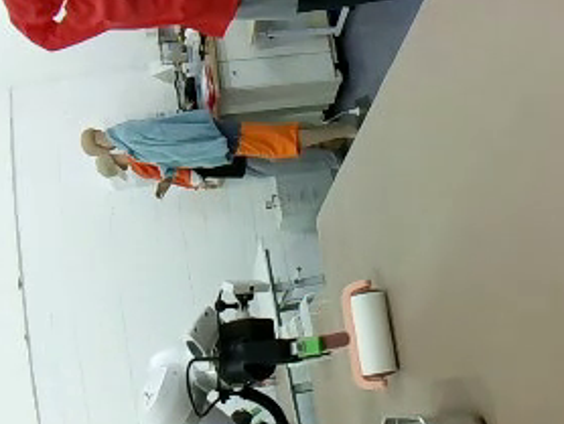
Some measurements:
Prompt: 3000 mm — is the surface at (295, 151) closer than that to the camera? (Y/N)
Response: N

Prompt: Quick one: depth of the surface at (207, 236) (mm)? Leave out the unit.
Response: 4788

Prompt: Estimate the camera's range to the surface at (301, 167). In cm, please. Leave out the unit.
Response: 498

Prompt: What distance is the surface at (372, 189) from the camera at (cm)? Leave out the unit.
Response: 90

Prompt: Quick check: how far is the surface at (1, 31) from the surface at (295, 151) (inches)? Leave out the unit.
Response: 76

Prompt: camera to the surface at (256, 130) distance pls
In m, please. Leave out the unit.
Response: 4.33

